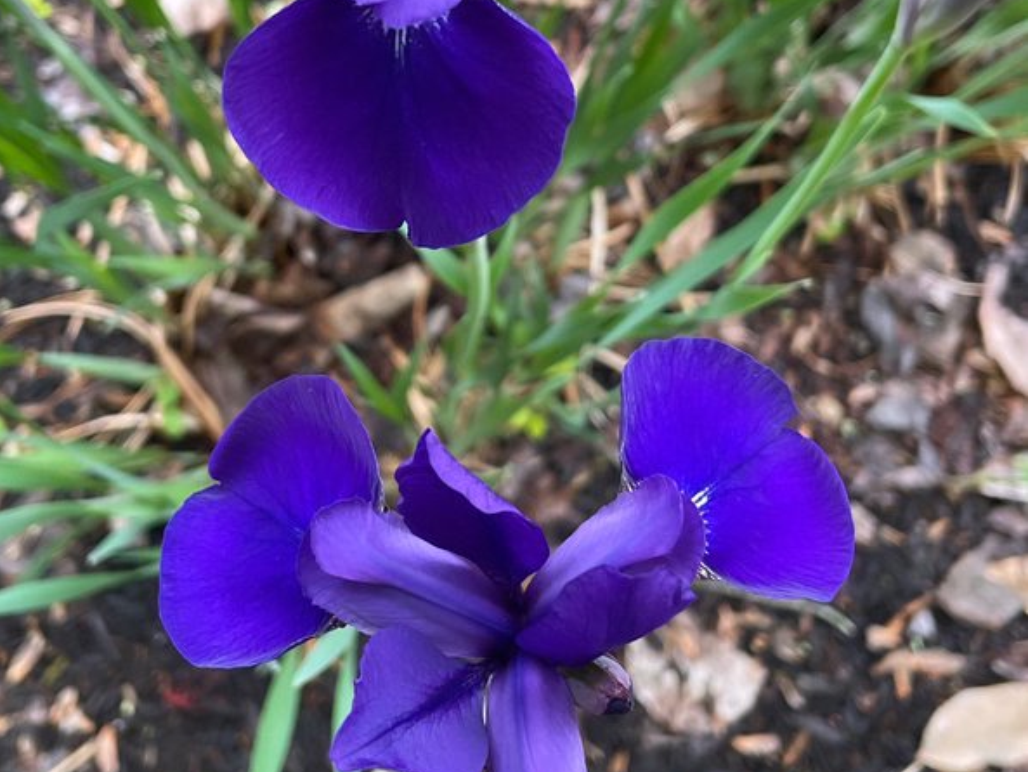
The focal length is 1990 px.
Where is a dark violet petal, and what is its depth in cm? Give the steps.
Pixel: (399, 113)
Endpoints: (224, 92), (562, 134)
Span in the image = √((562 - 224)² + (134 - 92)²) = 341 px
Actual span ≈ 4.2 cm
Distance from the camera = focal length · actual span / span in the image = 1990 · 4.2 / 341 = 24.5 cm
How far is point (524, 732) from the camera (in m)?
0.251
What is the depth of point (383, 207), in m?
0.250
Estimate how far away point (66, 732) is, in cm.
43.2
